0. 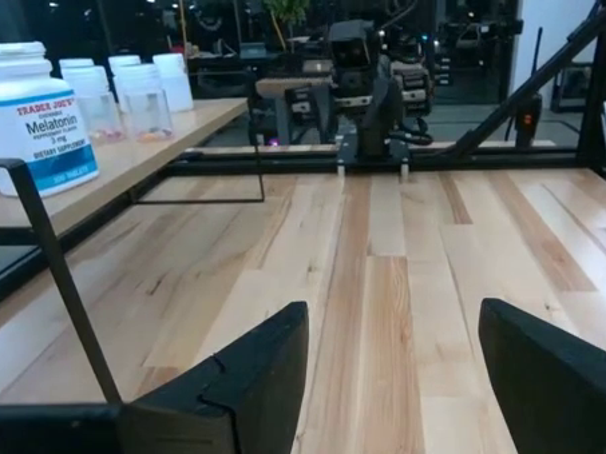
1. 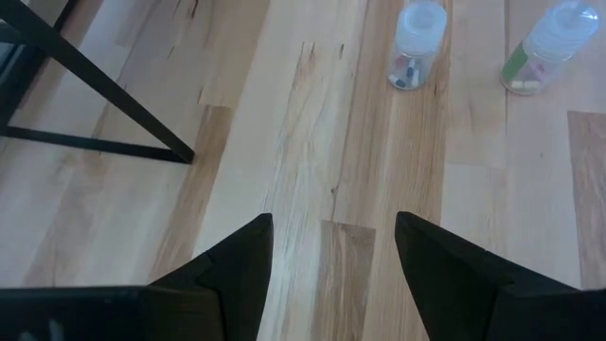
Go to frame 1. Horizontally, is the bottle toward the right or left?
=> right
